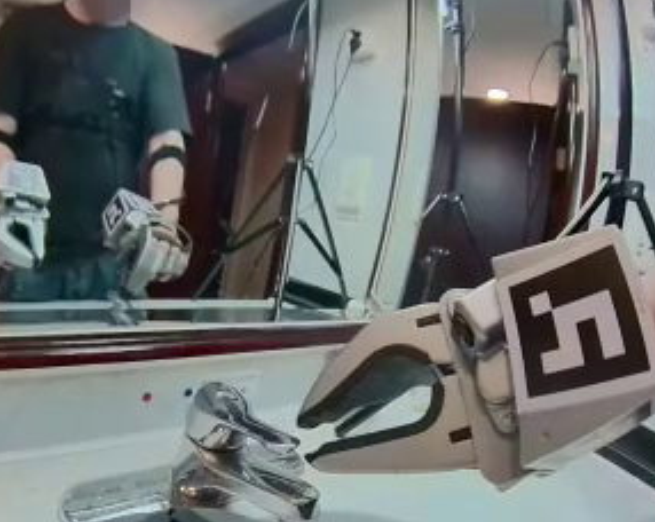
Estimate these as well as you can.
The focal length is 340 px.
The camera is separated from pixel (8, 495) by 0.154m.
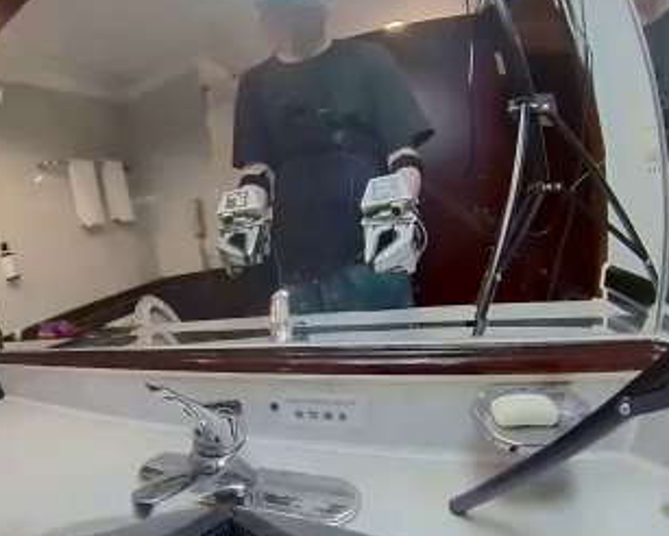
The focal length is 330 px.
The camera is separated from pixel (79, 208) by 1.360m.
